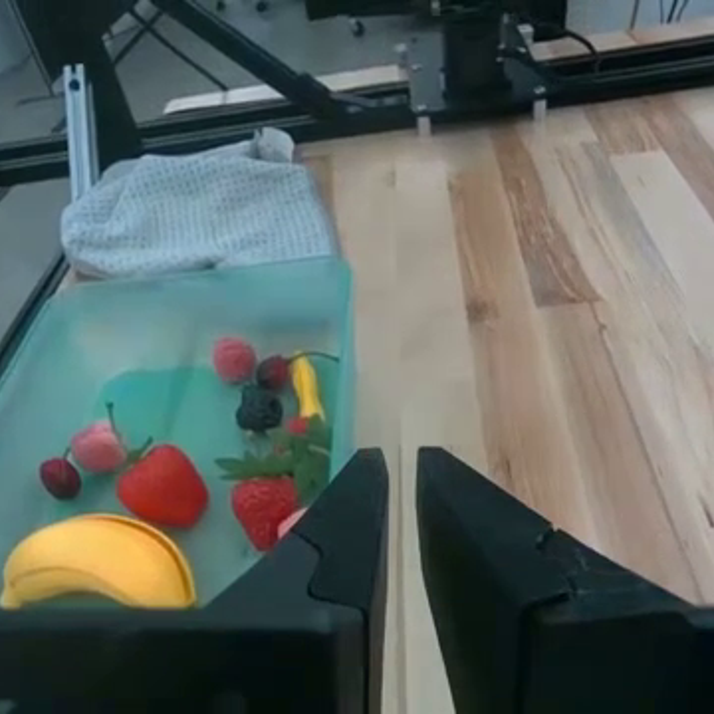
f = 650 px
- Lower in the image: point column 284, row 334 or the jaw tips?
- The jaw tips.
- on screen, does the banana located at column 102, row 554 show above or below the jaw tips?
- Below.
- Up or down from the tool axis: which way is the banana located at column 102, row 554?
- Down.
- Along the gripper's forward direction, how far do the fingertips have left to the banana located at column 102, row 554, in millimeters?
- About 146 mm.
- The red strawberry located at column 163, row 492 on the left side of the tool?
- Yes.
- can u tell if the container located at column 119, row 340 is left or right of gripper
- Left.
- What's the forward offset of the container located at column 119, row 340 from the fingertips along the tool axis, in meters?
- About 0.298 m.
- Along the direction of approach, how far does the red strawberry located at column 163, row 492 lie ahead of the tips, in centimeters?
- About 17.9 cm.
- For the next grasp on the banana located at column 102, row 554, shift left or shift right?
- Left.
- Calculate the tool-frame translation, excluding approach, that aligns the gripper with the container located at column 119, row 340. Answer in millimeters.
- 153 mm to the left and 79 mm down.
